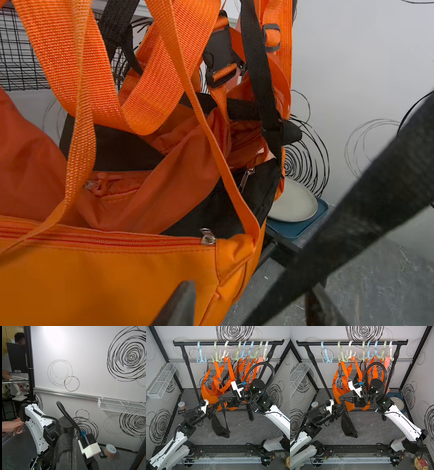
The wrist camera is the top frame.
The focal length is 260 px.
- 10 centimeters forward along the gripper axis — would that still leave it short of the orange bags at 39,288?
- No.
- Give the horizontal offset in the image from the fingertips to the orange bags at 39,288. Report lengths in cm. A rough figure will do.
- Left: 13 centimeters.
